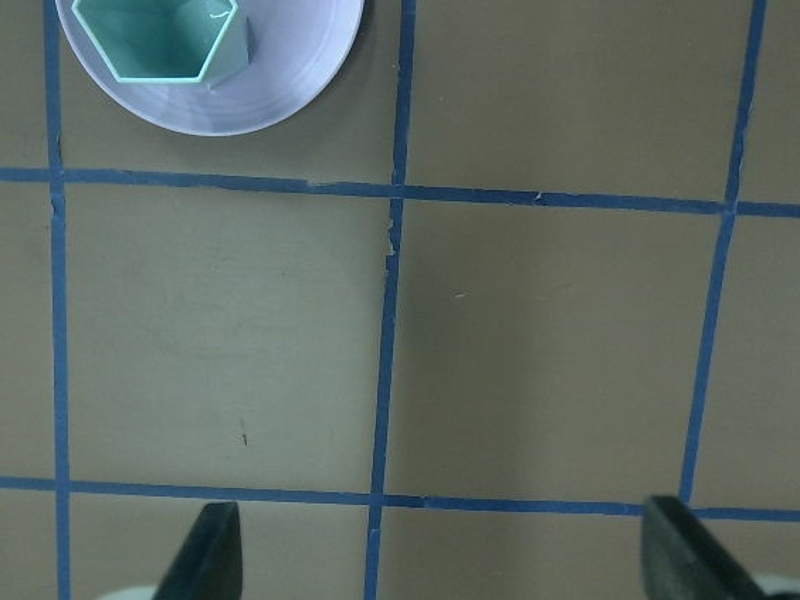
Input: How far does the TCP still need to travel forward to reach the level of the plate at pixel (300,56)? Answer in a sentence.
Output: The along-axis distance from the fingertips to the plate at pixel (300,56) works out to 0.312 m.
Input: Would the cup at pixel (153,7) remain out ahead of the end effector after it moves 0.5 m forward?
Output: No
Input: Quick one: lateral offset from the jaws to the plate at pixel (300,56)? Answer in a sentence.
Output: Relative to the jaws, the side-to-side position of the plate at pixel (300,56) is 0.073 m to the left.
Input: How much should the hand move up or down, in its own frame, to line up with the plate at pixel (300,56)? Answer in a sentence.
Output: The TCP, moving up or down in the gripper's frame to center on the plate at pixel (300,56), needs to go 0.175 m up.
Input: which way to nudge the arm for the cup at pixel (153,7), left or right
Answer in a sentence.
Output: The side of the gripper that the cup at pixel (153,7) is on is the left.
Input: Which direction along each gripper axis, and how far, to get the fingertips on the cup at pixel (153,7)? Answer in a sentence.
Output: The TCP reaches the cup at pixel (153,7) after a tool-frame translation of 0.163 m to the left, 0.199 m up and 0.283 m forward.
